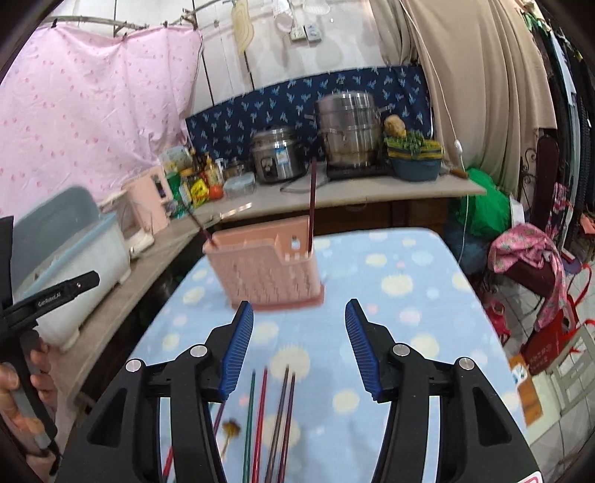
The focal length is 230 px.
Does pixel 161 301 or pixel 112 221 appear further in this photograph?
pixel 161 301

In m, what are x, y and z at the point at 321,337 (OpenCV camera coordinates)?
(0.036, 0.138, 0.345)

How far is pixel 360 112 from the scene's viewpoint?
0.767 meters

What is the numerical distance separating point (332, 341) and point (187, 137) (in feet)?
4.835

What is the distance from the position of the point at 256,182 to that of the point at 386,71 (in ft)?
3.176

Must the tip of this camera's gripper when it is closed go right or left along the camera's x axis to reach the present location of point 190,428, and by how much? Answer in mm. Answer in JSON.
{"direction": "left", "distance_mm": 29}

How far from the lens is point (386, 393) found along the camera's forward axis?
6.0 centimetres

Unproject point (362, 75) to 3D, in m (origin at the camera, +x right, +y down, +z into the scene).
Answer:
(0.337, -0.933, 0.937)

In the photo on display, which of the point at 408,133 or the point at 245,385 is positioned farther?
the point at 408,133

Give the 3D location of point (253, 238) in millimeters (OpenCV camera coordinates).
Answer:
(-84, -20, 414)

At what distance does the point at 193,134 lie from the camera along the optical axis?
4.031 feet

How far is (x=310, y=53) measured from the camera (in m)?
0.979

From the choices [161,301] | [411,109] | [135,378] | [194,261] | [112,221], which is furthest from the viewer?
[411,109]

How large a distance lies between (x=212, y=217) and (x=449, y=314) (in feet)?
2.637

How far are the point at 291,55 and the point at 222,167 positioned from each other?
81.6cm

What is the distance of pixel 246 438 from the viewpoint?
0.702 ft

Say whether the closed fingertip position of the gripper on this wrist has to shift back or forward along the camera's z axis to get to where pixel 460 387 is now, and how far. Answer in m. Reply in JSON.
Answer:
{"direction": "back", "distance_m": 0.079}

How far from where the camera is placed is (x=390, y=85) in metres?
0.935

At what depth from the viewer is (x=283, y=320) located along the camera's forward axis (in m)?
0.393

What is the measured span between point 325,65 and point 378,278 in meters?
1.268

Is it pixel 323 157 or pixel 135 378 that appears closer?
pixel 135 378

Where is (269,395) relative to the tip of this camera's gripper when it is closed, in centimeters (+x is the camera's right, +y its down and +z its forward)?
(-4.3, 16.6, 14.3)

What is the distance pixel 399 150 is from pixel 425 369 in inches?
33.59

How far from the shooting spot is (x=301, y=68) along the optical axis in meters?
1.042

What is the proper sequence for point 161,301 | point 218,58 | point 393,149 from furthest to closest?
point 218,58, point 393,149, point 161,301

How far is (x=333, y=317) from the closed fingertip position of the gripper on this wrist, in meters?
0.263

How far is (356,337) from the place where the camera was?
9.4 centimetres
